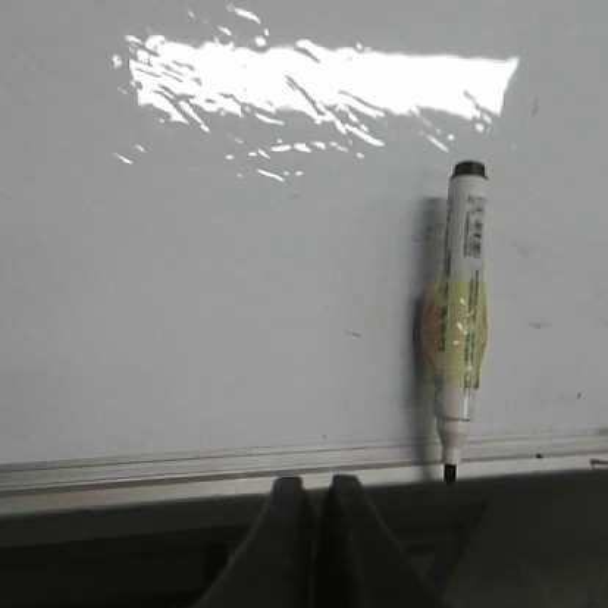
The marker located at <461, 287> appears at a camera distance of 29.1 cm.
